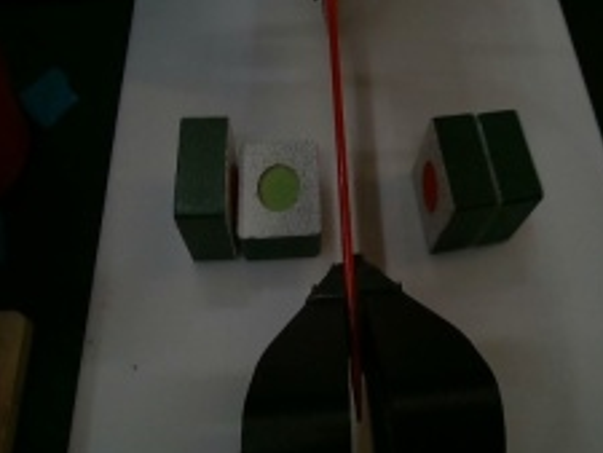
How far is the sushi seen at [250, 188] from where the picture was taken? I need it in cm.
roughly 16.3 centimetres
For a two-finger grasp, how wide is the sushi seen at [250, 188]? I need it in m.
roughly 0.031 metres
